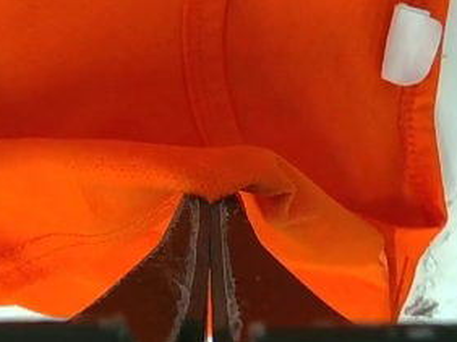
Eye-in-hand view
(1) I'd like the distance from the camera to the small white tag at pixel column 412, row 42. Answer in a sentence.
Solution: The small white tag at pixel column 412, row 42 has a depth from the camera of 8.4 inches.
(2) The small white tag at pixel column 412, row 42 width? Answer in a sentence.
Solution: The small white tag at pixel column 412, row 42 measures 0.7 inches across.
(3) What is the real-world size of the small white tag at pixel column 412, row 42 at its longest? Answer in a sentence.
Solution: Lengthwise, the small white tag at pixel column 412, row 42 comes in at around 1.0 inches.
